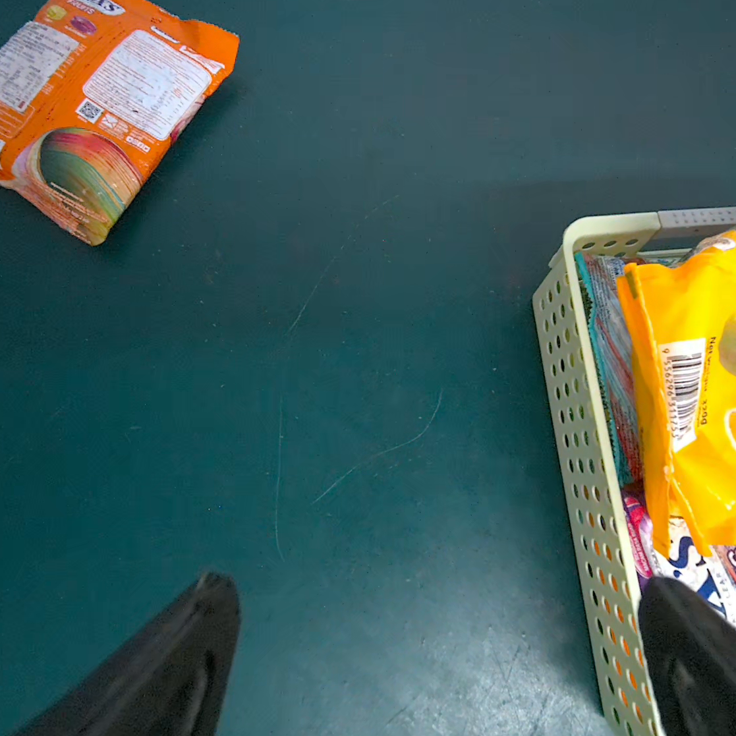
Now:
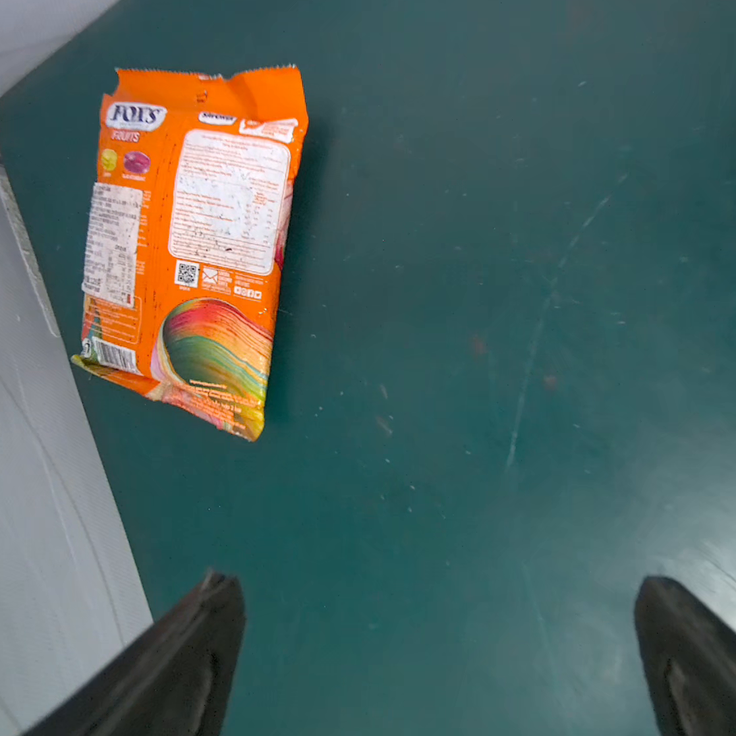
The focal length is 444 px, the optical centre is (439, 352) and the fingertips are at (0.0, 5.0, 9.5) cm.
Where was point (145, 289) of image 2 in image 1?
[44, 104]
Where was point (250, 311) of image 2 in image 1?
[133, 157]
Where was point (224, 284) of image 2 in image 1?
[120, 131]
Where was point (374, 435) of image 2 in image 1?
[197, 281]
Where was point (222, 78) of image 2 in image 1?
[177, 17]
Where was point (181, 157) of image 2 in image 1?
[125, 40]
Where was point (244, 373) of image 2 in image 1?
[106, 196]
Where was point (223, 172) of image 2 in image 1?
[155, 64]
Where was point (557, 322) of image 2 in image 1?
[351, 251]
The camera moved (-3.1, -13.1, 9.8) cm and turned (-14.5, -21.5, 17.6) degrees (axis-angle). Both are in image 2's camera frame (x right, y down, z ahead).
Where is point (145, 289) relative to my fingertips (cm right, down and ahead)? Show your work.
In image 1: (44, 104)
Lens distortion: small, but non-square pixels can throw off triangulation
Estimated depth ≈ 23.8 cm
Right of the camera ≈ -15.8 cm
Down from the camera ≈ -3.1 cm
From the fingertips = (right, down, depth) - fingertips = (-15.8, -3.1, 23.8) - (0.0, 5.0, 9.5) = (-15.8, -8.1, 14.3) cm
Between the fingers? no
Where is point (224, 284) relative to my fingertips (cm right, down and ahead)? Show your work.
In image 1: (120, 131)
Lens distortion: small, but non-square pixels can throw off triangulation
Estimated depth ≈ 23.0 cm
Right of the camera ≈ -11.1 cm
Down from the camera ≈ -3.3 cm
From the fingertips = (right, down, depth) - fingertips = (-11.1, -3.3, 23.0) - (0.0, 5.0, 9.5) = (-11.1, -8.3, 13.5) cm
Between the fingers? no
